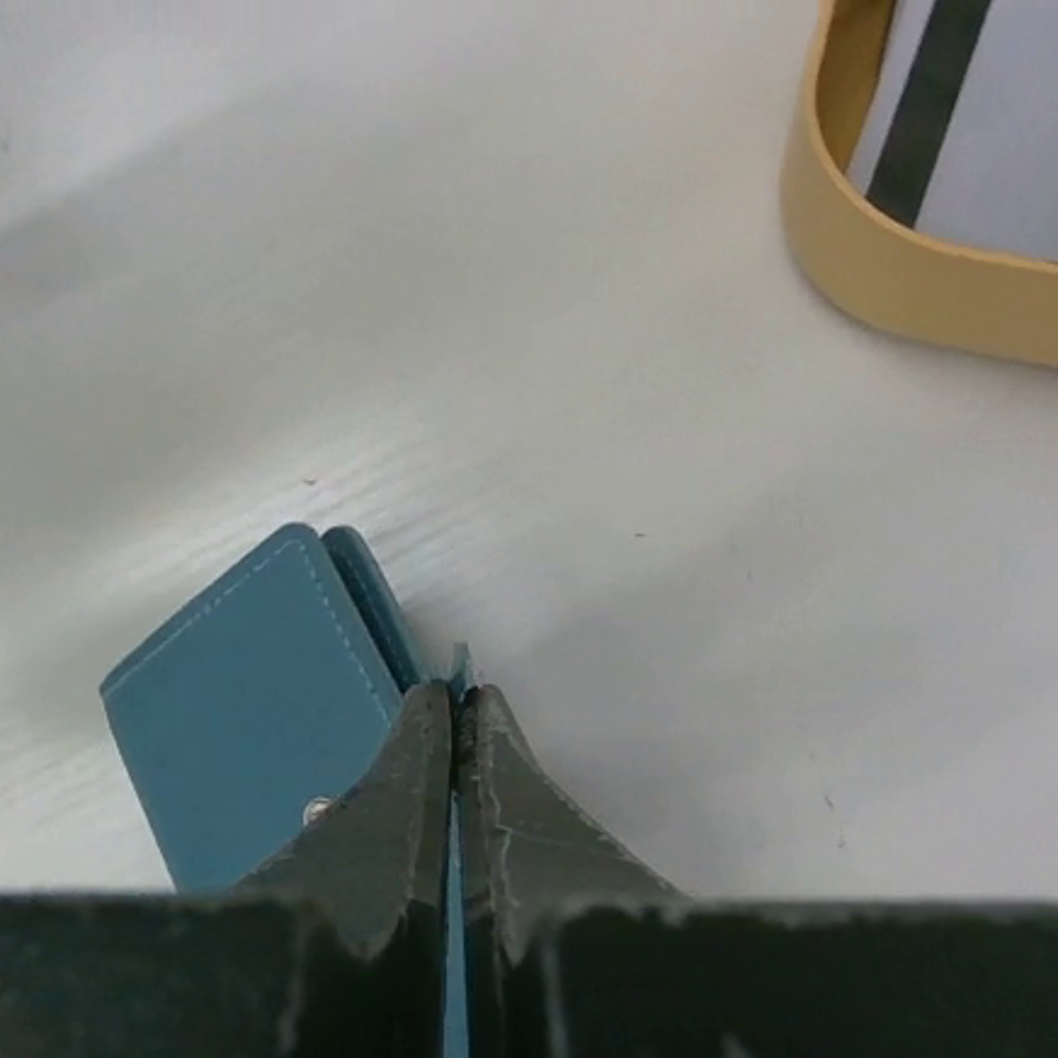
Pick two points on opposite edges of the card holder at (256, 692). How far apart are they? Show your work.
True span ≈ 6.9 cm
Opposite edges: (140, 802), (391, 595)
Span in pixels = √((391 - 140)² + (802 - 595)²) = 325 px
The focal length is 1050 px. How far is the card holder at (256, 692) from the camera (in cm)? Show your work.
Distance from the camera = focal length · true span / span in pixels = 1050 · 6.9 / 325 = 22.3 cm
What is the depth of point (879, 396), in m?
0.246
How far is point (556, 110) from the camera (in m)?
0.272
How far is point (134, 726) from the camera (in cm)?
21.9
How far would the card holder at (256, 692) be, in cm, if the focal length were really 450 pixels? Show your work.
Distance from the camera = focal length · true span / span in pixels = 450 · 6.9 / 325 = 9.6 cm
